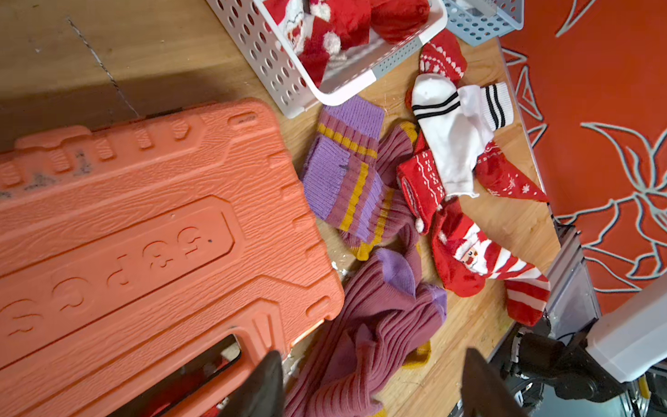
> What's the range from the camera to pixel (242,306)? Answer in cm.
Looks like 23.8 centimetres.
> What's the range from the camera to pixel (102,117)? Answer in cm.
Looks like 25.2 centimetres.
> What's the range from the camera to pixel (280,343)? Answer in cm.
Looks like 25.0 centimetres.
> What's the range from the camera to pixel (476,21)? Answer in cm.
Looks like 41.3 centimetres.
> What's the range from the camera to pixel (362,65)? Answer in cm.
Looks like 32.2 centimetres.
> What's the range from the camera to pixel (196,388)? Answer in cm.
Looks like 25.2 centimetres.
